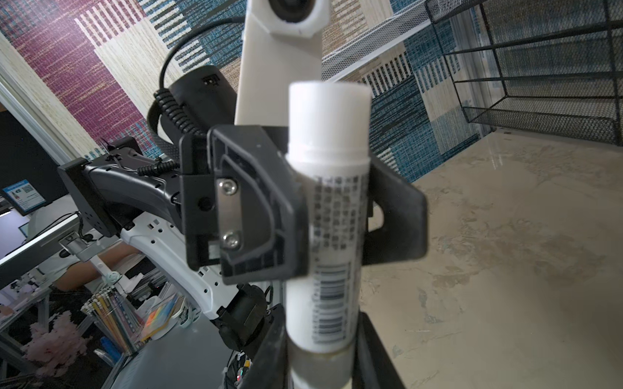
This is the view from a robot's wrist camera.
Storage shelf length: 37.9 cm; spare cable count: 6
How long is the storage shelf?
The storage shelf is 37.9 cm long.
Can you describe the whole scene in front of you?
A white tube with a barcode label is held upright close to the camera, with white and black robot arm parts around it. A beige marbled tabletop with a black wire mesh rack is on the right, and patterned carpet in blue, purple and beige shows at the top. On the left there is a cluttered office area with screens and books.
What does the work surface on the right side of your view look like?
It is a beige tabletop with a faint marbled pattern.
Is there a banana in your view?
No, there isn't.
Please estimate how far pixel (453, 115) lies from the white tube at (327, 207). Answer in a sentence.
A straight line from pixel (453, 115) to the white tube at (327, 207) would be 828 mm long.
